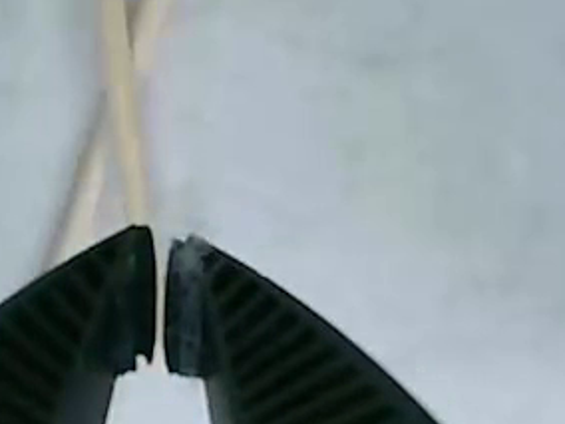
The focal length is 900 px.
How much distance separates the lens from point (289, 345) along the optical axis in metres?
0.11

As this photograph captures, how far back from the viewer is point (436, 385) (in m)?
0.23

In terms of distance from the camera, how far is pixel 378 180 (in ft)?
0.65

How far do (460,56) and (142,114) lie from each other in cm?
6.5

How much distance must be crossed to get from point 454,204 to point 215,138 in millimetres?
54

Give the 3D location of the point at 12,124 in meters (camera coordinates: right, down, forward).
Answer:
(-0.056, -0.018, 0.182)

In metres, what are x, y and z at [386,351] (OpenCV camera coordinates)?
(0.024, 0.032, 0.220)

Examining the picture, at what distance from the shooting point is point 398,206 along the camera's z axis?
200 mm

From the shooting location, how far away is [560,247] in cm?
20.9

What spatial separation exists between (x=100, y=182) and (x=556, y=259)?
10.2 centimetres

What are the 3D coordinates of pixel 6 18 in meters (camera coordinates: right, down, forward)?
(-0.054, -0.038, 0.170)

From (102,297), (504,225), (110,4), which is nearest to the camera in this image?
(102,297)

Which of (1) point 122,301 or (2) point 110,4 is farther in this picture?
(2) point 110,4

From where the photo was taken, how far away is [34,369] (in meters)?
0.10

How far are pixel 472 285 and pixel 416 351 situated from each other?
21 millimetres

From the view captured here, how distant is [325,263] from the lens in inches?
8.13

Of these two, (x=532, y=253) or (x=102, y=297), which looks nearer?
(x=102, y=297)

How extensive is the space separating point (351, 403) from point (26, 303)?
4.3 cm

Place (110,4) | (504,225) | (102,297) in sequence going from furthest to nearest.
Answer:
(504,225) → (110,4) → (102,297)

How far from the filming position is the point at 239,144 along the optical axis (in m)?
0.19

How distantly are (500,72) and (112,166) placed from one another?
0.08 m

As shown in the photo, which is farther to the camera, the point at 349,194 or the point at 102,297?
the point at 349,194

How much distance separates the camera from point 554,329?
0.722ft
